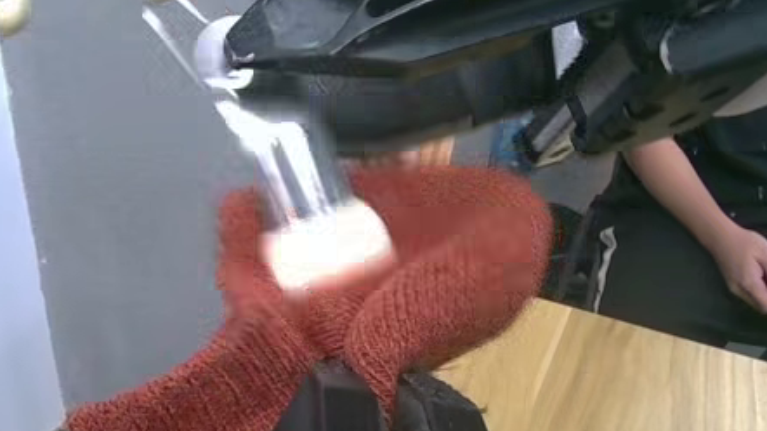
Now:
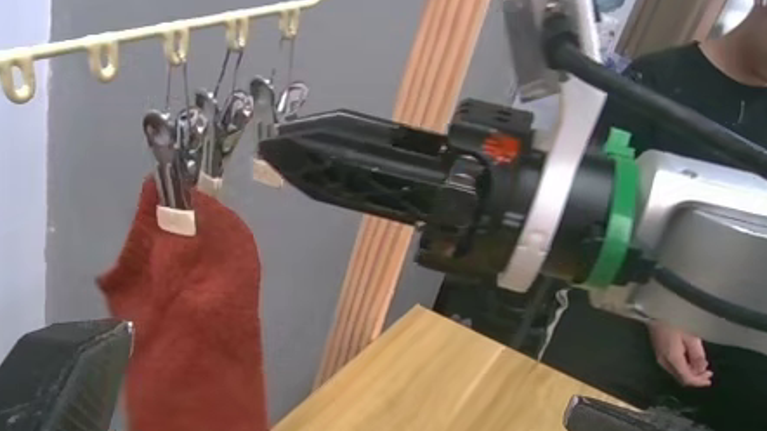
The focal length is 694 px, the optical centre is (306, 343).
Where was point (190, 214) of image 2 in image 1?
moved
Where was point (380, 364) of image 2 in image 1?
hidden
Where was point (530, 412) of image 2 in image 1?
[623, 384]
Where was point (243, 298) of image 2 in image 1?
moved
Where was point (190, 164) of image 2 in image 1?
moved
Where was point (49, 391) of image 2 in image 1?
on the gripper
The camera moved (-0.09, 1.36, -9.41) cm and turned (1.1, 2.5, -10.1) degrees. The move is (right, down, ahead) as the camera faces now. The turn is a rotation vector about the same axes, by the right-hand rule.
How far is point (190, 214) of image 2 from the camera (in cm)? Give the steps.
Match in image 1: it moved, so can't triangulate
Depth ≈ 25.7 cm
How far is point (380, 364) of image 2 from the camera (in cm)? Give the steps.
Match in image 1: hidden, so can't triangulate
Depth ≈ 59.6 cm
